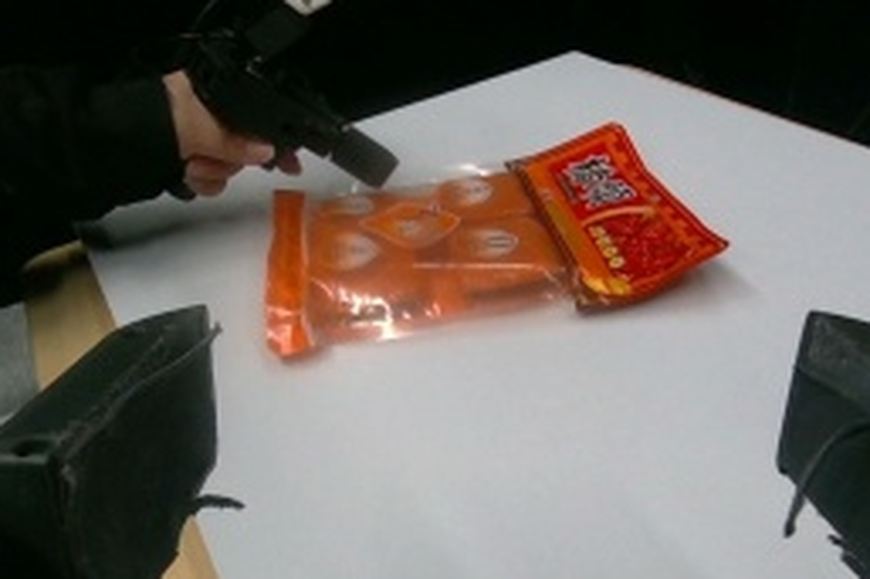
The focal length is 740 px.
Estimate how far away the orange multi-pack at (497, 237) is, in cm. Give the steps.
Physical size ≈ 25.3 cm
Opposite edges: (267, 285), (678, 201)
Apparent size = √((678 - 267)² + (285 - 201)²) = 419 px
Depth = focal length · physical size / apparent size = 740 · 25.3 / 419 = 44.7 cm
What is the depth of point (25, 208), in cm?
45.3
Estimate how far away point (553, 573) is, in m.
0.278
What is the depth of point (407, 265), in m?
0.414
